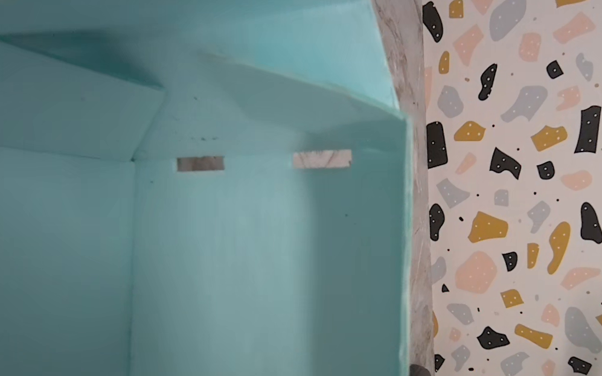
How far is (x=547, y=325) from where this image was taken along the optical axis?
1.554 ft

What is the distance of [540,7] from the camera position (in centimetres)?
45.2

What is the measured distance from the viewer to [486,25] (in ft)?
1.598

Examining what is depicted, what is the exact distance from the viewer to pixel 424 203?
0.502 m

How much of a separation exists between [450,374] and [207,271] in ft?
1.749

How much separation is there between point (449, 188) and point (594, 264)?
0.208 metres

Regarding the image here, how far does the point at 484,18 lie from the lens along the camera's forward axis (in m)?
0.489

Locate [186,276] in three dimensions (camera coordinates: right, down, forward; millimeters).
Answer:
(-36, 28, 146)

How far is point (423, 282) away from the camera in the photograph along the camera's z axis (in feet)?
1.607

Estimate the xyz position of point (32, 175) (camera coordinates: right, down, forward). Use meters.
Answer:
(-0.071, -0.002, 0.135)

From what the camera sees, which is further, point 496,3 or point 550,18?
point 496,3

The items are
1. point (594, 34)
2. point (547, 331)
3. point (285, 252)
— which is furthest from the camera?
point (547, 331)

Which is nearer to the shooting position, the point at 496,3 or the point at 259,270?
the point at 259,270

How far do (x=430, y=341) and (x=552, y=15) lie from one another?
413mm

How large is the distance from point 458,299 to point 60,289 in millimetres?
507

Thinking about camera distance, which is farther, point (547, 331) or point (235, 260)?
point (547, 331)

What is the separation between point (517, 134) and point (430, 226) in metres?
0.165

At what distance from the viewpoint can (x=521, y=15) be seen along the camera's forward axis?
464 millimetres

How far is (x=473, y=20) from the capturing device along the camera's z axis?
496mm

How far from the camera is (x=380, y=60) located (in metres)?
0.093

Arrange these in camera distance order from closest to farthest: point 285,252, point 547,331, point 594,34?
point 285,252 < point 594,34 < point 547,331

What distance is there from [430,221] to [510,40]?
24.1 centimetres

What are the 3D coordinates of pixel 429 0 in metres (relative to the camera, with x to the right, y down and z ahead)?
(0.168, -0.226, 0.524)
